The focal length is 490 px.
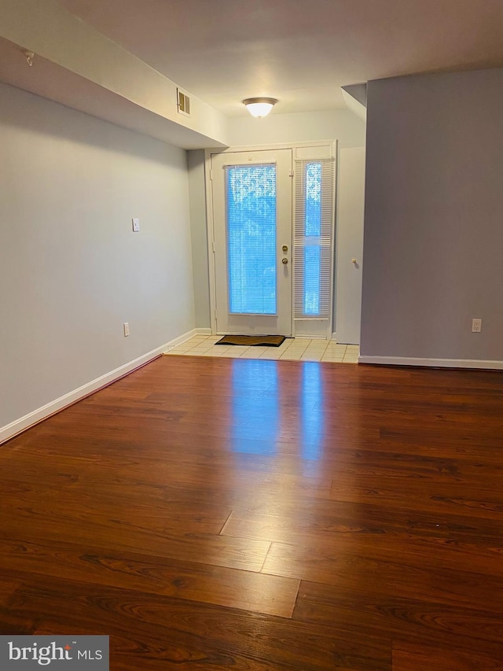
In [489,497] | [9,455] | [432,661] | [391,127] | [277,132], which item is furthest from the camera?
[277,132]

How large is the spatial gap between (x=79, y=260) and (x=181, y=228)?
76.1 inches

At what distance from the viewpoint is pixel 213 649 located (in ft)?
4.93

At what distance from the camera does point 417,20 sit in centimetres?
280

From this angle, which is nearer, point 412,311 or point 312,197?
point 412,311

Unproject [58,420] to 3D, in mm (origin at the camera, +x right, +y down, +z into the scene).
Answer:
(-1288, 567, 3289)

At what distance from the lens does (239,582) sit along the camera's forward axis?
177 centimetres

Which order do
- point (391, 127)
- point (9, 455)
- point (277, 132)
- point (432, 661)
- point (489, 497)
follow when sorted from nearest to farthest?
point (432, 661), point (489, 497), point (9, 455), point (391, 127), point (277, 132)

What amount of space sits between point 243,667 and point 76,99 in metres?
3.29

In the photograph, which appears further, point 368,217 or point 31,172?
point 368,217

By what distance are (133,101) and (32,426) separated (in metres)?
2.26

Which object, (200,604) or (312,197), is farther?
(312,197)

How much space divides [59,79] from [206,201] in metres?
2.75

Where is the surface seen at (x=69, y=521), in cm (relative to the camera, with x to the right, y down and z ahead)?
(-80, 81, 216)

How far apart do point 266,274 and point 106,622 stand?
4.29m

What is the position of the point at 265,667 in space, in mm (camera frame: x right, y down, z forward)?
(40, 968, 1438)

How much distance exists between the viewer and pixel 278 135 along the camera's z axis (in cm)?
518

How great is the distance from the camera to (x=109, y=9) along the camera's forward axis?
2.60 metres

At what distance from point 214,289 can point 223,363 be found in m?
1.34

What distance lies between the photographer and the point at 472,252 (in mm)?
4062

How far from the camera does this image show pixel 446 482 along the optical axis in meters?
2.42

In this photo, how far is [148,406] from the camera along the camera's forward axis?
11.6 feet

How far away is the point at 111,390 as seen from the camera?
3.90 meters
